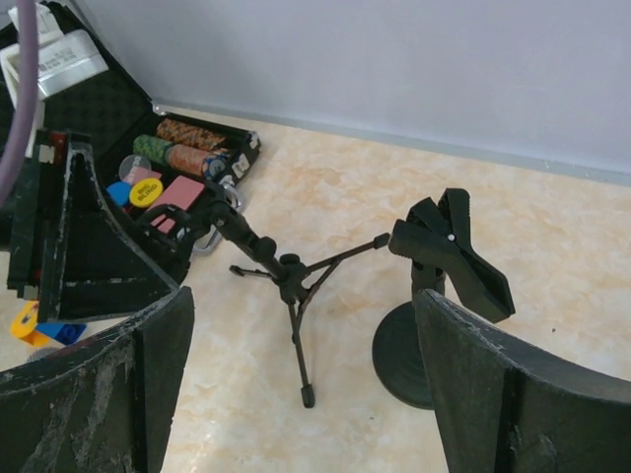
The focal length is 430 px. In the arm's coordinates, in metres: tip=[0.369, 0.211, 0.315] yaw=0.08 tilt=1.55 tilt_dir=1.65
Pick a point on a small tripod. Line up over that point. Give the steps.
Small tripod: at (288, 271)
Spot straight below the gripper: (380, 469)
Error right in the image ≈ -0.065 m
Error up in the image ≈ 0.157 m
Image right, in the arm's axes = (cos(yaw), sin(yaw)) = (cos(0.08), sin(0.08)) = (0.997, 0.080)
Image up, in the arm's axes = (-sin(yaw), cos(yaw)) = (-0.080, 0.997)
Move = error right × image right + error up × image up = -0.065 × (0.997, 0.080) + 0.157 × (-0.080, 0.997) = (-0.077, 0.151) m
New position = tip + move = (0.369, 0.211) + (-0.077, 0.151) = (0.292, 0.362) m
Length of the move = √((-0.077)² + 0.151²) = 0.169 m
Already lined up (within 0.02 m)? 0.169 ≥ 0.02, so no
